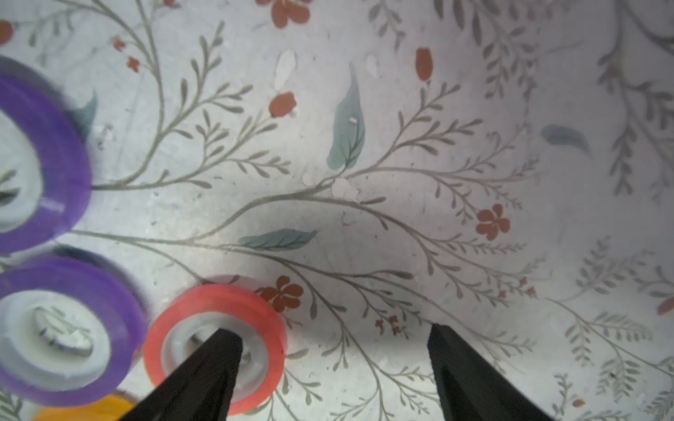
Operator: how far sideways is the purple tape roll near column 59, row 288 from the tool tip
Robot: 96mm to the left
